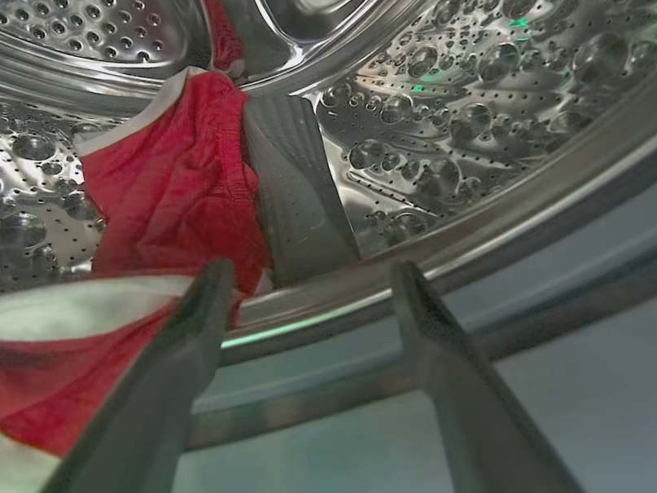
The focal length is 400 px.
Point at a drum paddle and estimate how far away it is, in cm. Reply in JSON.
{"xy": [295, 187], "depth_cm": 27.6}
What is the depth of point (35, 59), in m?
0.289
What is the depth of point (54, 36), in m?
0.286
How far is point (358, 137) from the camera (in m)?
0.304
